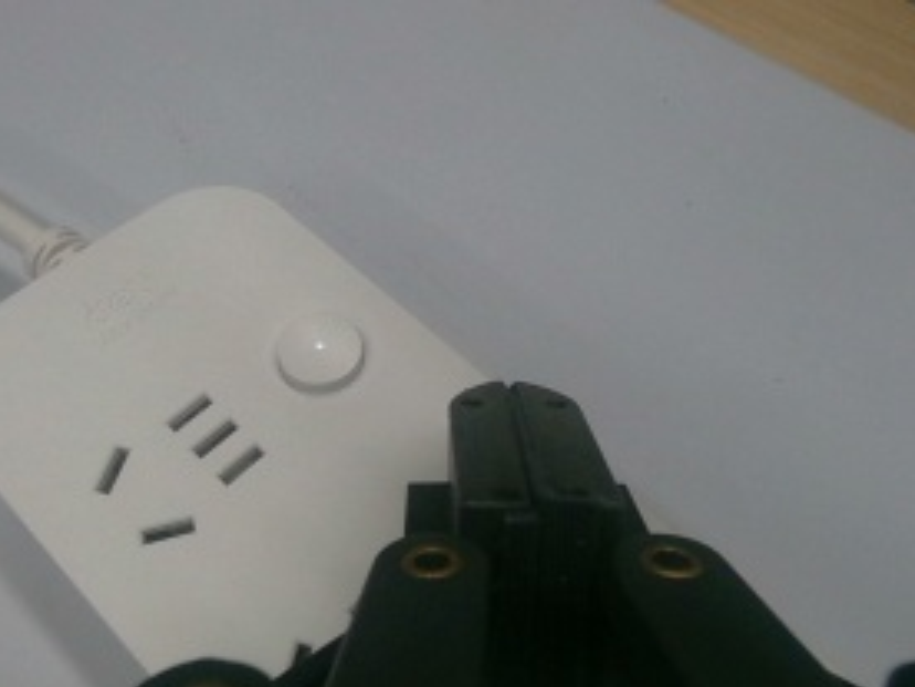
### width of the round button near (323, 350)? Answer in a sentence.
The true width of the round button near (323, 350) is 1.4 centimetres.

### What depth does the camera see the strip near (177, 449) at? Answer in a sentence.
The scene depth at the strip near (177, 449) is 11.1 centimetres.

### How much distance lies between the round button near (323, 350) and the strip near (177, 449), point to point? Answer in a sentence.
The round button near (323, 350) and the strip near (177, 449) are 2.8 centimetres apart.

### Could you estimate how far the round button near (323, 350) is from the camera? Answer in a sentence.
Along the camera's viewing axis, the round button near (323, 350) is 11.9 centimetres out.

